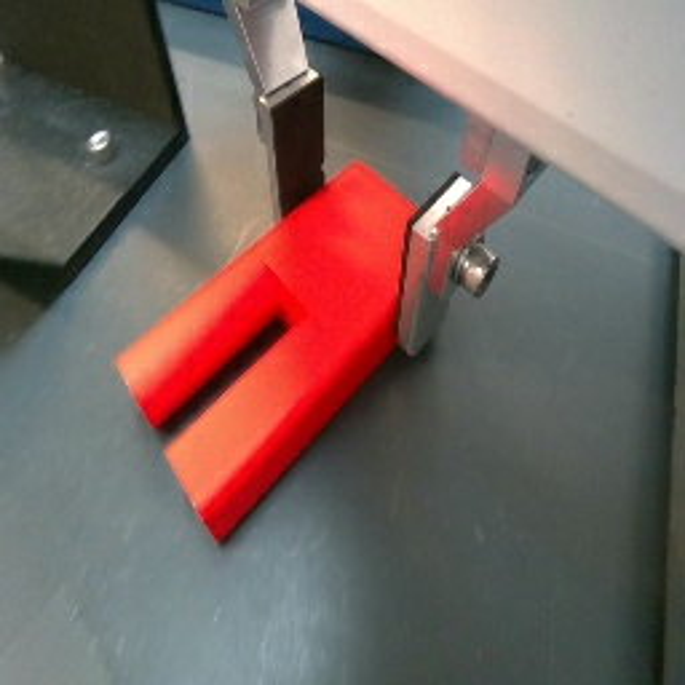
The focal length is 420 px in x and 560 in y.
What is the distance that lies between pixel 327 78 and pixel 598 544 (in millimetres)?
197

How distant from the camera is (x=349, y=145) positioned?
7.70 inches

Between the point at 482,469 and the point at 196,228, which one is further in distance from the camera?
the point at 196,228

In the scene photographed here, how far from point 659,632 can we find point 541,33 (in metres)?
0.112

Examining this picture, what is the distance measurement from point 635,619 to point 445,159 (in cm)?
14.5

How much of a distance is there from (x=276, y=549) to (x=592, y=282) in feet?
0.441

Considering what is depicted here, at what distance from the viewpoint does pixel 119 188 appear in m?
0.175

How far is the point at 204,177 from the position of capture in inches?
7.38

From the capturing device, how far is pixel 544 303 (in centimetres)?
15.2

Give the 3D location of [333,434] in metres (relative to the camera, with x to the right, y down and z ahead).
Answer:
(-0.001, 0.022, 0.131)

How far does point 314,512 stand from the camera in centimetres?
12.1

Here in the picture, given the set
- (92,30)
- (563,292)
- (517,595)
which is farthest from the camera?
(92,30)

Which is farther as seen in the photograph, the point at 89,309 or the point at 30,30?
the point at 30,30

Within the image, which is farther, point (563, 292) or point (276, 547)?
point (563, 292)

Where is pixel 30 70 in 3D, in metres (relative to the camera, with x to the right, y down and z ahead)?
(-0.159, -0.106, 0.216)

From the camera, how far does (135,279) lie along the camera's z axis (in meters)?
0.161

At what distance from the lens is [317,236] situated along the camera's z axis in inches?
6.01

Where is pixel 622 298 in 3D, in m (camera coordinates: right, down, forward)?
(0.106, -0.012, 0.152)

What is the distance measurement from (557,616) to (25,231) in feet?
0.684

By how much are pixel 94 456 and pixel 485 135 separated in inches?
5.21

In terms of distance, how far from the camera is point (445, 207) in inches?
4.52

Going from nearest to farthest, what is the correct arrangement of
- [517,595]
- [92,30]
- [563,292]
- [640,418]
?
[517,595]
[640,418]
[563,292]
[92,30]

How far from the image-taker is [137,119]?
7.75 inches
